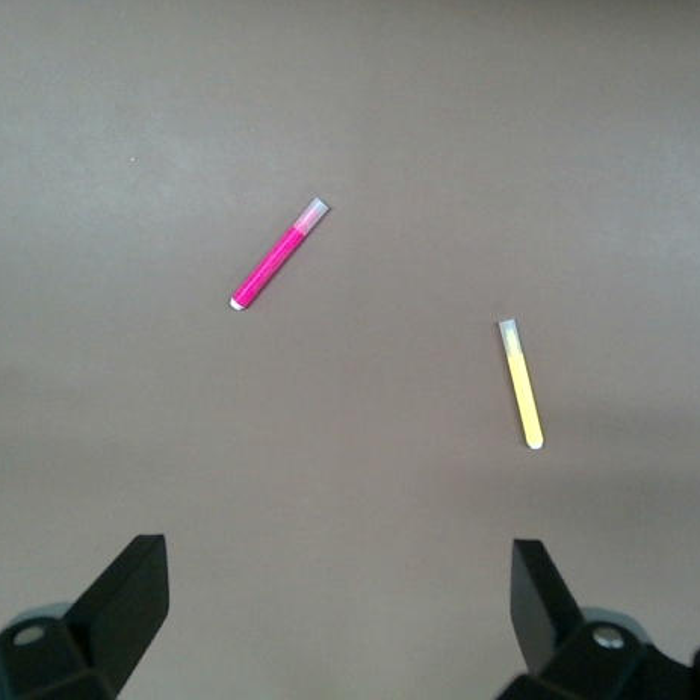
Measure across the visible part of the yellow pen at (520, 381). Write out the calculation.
Physical span ≈ 13.1 cm
Opposite edges: (506, 321), (537, 447)
Span in the image = √((537 − 506)² + (447 − 321)²) = 130 px
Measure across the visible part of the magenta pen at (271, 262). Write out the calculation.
Physical span ≈ 13.5 cm
Opposite edges: (234, 308), (323, 201)
Span in the image = √((323 − 234)² + (308 − 201)²) = 139 px
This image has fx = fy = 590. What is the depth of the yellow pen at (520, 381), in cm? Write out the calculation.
Depth = focal length × physical span ÷ span in the image = 590 × 13.1 ÷ 130 = 59.5 cm
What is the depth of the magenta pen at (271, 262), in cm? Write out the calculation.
Depth = focal length × physical span ÷ span in the image = 590 × 13.5 ÷ 139 = 57.3 cm
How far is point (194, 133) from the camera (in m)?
0.560
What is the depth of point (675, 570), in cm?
60.5
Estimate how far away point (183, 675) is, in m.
0.626
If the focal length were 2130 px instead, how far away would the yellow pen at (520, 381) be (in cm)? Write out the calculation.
Depth = focal length × physical span ÷ span in the image = 2130 × 13.1 ÷ 130 = 214.6 cm
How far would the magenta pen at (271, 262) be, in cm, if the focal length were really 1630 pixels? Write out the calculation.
Depth = focal length × physical span ÷ span in the image = 1630 × 13.5 ÷ 139 = 158.3 cm
